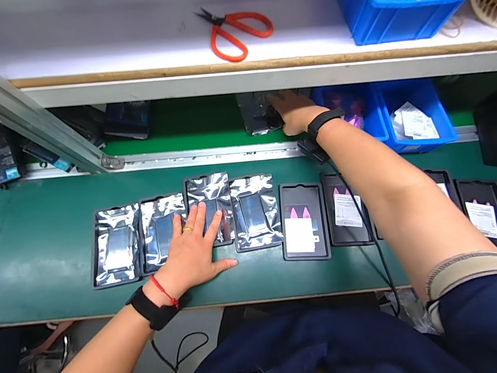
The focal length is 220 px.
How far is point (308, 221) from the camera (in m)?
0.452
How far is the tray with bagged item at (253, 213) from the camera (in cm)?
46.6
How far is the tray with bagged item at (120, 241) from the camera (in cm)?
44.5
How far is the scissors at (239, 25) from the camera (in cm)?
33.7
